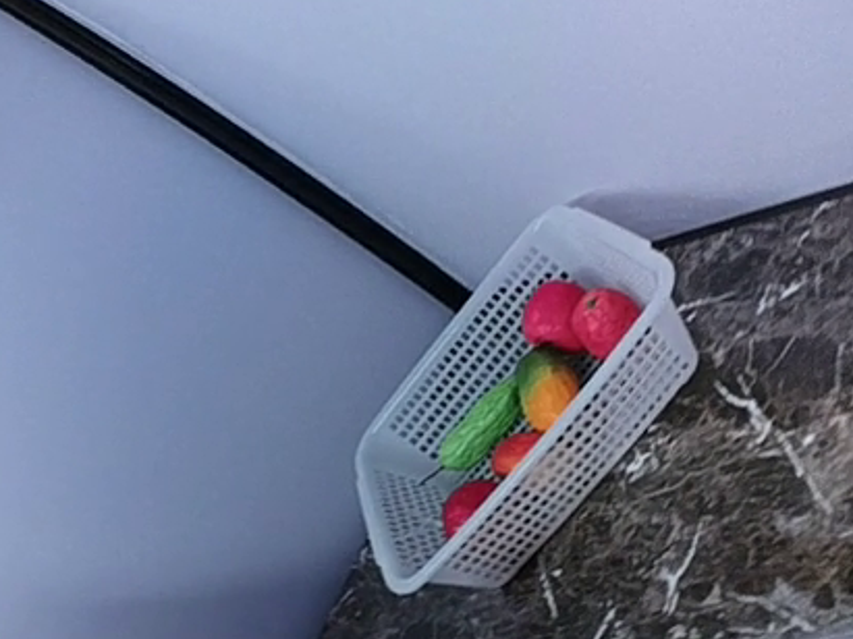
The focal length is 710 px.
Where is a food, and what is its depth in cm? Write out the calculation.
Location: (544, 378)
Edges: (522, 407), (566, 363)
Size in pixels = √((566 − 522)² + (407 − 363)²) = 62 px
Actual size ≈ 5.7 cm
Depth = focal length × actual size ÷ size in pixels = 710 × 5.7 ÷ 62 = 65.3 cm
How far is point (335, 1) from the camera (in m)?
0.624
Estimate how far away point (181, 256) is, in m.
0.872
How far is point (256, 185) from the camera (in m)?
0.928
